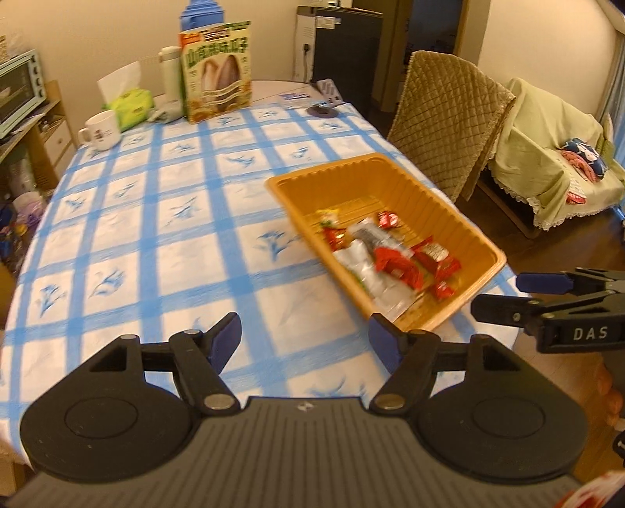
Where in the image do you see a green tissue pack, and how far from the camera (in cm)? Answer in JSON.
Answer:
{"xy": [131, 104], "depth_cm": 62.4}

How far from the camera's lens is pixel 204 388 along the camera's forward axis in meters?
0.06

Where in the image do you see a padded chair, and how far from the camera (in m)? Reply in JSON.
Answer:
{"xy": [449, 117], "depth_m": 0.825}

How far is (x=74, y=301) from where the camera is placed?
0.987 ft

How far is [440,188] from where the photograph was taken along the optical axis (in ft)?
3.10

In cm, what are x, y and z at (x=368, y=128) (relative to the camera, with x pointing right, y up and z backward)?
(15.7, 29.5, -67.0)

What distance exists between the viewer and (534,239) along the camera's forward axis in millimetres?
1555

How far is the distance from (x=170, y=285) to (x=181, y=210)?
14.4 cm

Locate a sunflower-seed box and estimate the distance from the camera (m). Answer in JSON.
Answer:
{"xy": [216, 72], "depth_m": 0.597}

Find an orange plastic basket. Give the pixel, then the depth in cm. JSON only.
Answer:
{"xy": [395, 178], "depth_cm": 43.5}

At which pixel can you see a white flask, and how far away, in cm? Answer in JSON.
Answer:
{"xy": [171, 72], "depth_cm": 70.3}

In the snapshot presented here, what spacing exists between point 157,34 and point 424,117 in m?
1.20

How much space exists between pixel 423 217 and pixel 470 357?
1.191ft

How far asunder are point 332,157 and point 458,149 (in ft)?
1.81

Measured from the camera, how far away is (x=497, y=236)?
155.7 centimetres

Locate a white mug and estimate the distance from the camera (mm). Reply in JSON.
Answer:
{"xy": [101, 128], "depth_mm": 526}

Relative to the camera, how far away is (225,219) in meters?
0.42

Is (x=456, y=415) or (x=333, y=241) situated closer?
(x=456, y=415)

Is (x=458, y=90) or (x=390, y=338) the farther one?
(x=458, y=90)

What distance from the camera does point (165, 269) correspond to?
35.2 cm

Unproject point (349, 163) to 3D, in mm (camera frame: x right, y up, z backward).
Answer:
(67, 128, -428)

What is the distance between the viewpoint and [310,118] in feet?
2.26

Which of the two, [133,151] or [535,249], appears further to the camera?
[535,249]
